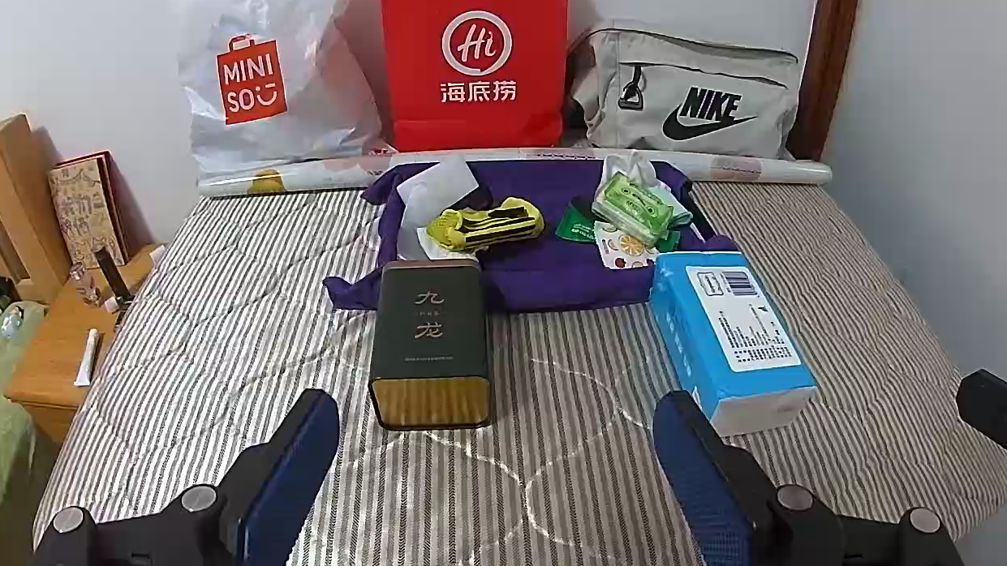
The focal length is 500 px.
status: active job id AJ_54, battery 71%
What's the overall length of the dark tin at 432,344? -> around 12.9 centimeters
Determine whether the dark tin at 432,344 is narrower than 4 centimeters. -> No
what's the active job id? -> it's AJ_54
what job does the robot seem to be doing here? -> it seems to be sorting or packing items on a bed, with its gripper open near two boxes.
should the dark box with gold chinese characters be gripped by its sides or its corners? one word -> sides
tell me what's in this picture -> a two-fingered gripper reaches over a striped bedspread holding a dark box, a blue and white box and a purple cloth bag with small packets on it, with shopping bags and a nike bag behind.
